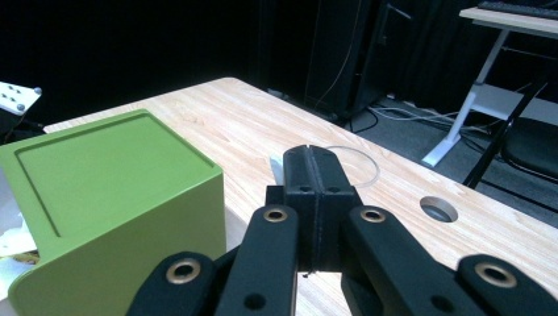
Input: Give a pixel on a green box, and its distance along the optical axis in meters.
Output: (112, 198), 0.20 m
